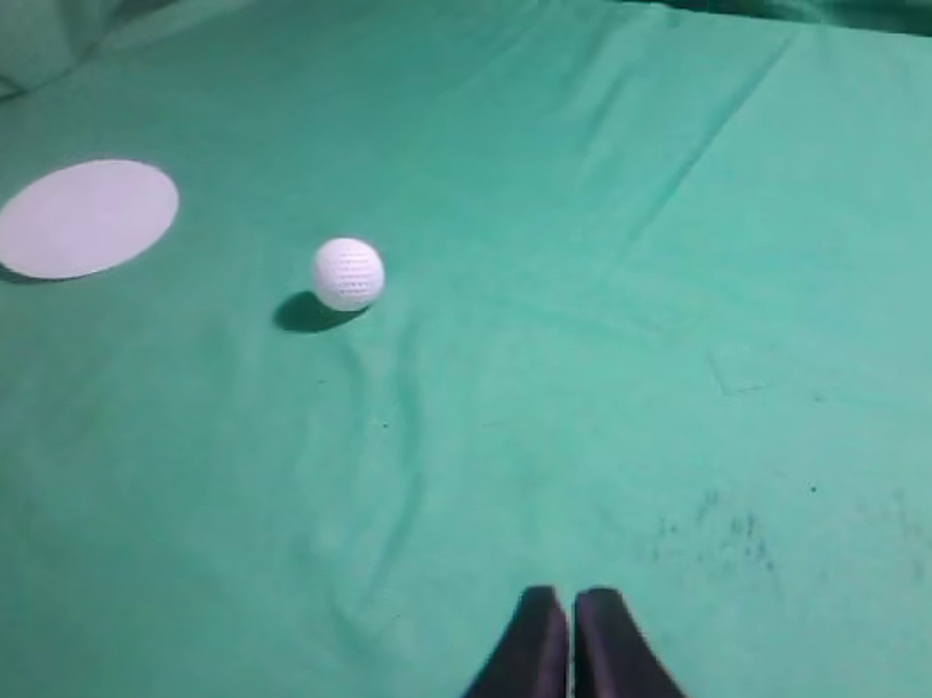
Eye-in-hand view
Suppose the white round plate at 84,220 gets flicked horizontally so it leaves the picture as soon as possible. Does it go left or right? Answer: Left.
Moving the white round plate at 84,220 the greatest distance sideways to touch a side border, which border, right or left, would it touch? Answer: Right.
